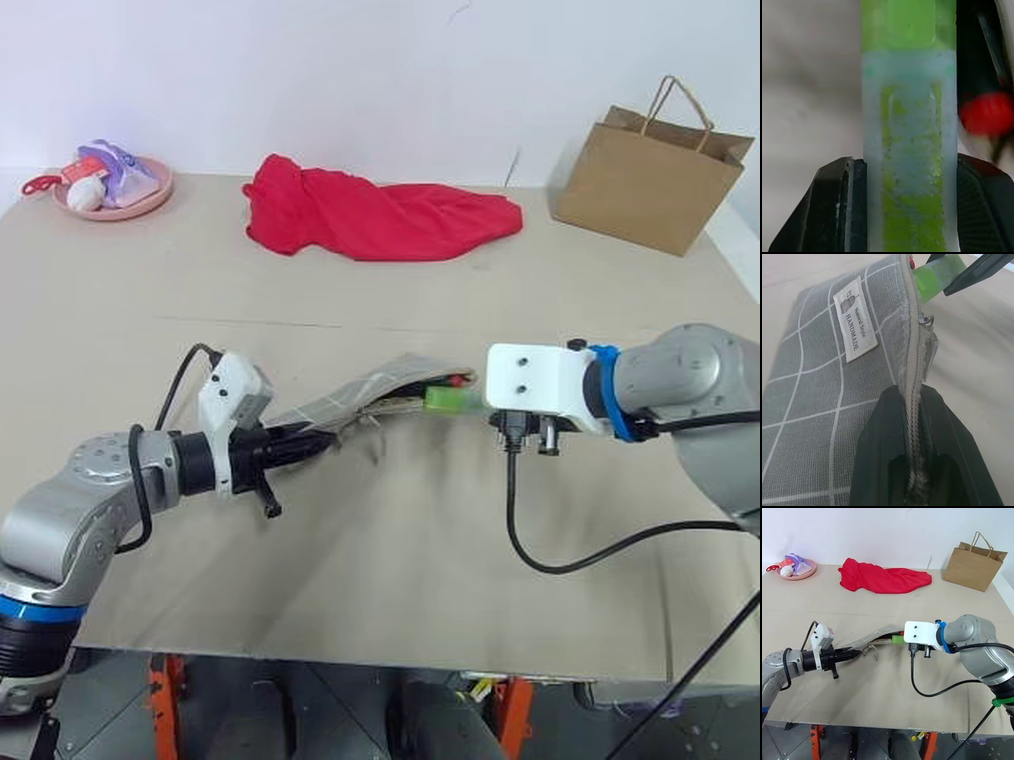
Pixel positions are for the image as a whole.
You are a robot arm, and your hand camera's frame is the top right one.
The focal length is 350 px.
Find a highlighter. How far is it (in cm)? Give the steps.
Pixel: (907, 95)
Endpoints: (863, 131), (956, 128)
Apparent size = sqrt((956 - 863)^2 + (131 - 128)^2) = 93 px
Real size: about 2.4 cm
Distance = focal length * real size / apparent size = 350 * 2.4 / 93 = 9.0 cm
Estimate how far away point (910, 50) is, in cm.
8.7
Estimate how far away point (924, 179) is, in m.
0.088
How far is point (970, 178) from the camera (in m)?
0.080
